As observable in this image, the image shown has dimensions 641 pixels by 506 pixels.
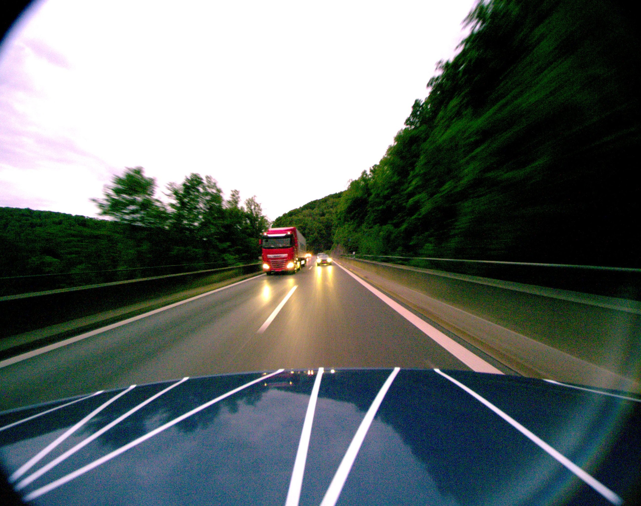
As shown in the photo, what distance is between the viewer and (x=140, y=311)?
6.69 metres

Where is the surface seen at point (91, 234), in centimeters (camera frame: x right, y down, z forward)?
(-3677, -338, 3600)

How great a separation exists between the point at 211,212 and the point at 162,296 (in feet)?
132

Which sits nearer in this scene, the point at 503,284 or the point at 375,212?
the point at 503,284

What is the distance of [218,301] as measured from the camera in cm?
853

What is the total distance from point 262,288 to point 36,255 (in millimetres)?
49748

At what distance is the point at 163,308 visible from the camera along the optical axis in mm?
7322

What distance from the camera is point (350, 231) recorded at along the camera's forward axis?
160 feet

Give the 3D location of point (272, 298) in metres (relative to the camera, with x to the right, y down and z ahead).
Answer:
(-1.88, 1.65, 8.66)

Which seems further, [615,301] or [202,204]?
[202,204]

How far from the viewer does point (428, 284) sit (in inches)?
253

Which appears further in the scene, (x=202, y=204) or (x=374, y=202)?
(x=374, y=202)

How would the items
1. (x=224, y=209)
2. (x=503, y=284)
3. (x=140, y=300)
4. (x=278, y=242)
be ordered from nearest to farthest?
(x=140, y=300)
(x=503, y=284)
(x=278, y=242)
(x=224, y=209)

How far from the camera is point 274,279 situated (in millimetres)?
15232

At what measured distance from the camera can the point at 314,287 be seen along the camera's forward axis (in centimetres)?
1103

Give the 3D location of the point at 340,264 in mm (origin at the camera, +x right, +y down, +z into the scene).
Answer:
(2314, 1108, 28496)

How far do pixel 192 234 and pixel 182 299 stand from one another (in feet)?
121

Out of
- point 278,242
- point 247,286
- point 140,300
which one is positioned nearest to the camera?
point 140,300

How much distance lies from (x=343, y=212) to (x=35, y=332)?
53767mm

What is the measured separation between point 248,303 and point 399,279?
5.80 m

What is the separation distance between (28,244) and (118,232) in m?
11.1

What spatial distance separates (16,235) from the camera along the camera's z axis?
111 ft

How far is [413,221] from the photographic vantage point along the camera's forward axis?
29.7 meters
